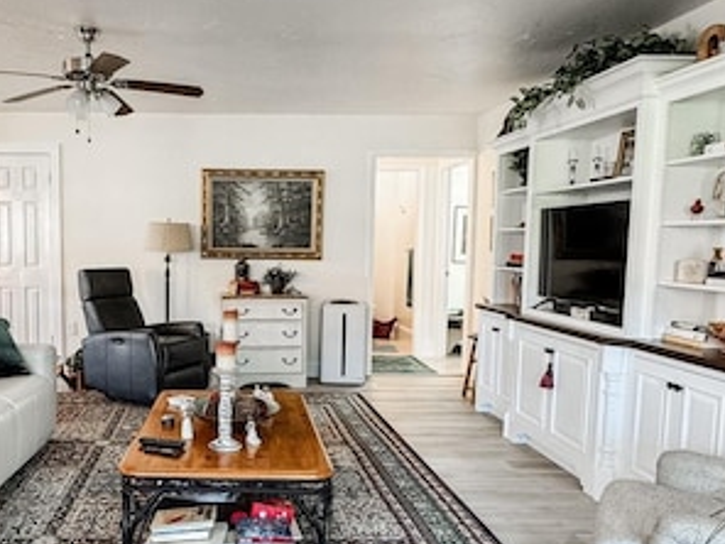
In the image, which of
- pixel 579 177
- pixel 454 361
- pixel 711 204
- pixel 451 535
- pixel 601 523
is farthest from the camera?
pixel 454 361

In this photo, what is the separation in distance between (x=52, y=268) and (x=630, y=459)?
462cm

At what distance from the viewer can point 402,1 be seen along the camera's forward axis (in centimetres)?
314

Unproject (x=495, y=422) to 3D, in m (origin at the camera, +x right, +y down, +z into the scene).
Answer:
(0.85, 1.05, 4.66)

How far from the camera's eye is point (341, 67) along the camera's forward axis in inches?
167

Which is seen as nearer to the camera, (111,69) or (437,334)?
(111,69)

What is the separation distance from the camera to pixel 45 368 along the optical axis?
335 cm

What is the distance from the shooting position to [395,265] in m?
8.75

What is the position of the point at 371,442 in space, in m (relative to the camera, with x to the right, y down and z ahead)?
(0.01, 1.06, 3.99)

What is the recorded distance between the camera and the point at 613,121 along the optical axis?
384 cm

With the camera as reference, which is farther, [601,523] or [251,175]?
[251,175]

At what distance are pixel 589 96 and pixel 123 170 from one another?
3.68m

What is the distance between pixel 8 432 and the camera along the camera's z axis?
8.81ft

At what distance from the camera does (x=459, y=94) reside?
17.1 feet

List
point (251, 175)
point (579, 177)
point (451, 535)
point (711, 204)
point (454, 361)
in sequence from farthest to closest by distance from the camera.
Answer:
point (454, 361) → point (251, 175) → point (579, 177) → point (711, 204) → point (451, 535)

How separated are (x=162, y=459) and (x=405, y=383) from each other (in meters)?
3.77

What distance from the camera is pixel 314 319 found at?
5854 millimetres

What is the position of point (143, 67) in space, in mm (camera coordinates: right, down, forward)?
(-1430, -1313, 3944)

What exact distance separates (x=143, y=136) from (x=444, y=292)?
3604mm

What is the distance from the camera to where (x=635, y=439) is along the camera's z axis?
329 centimetres

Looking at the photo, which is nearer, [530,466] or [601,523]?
[601,523]

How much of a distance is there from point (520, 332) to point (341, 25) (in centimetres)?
214

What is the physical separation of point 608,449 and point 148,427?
221 cm
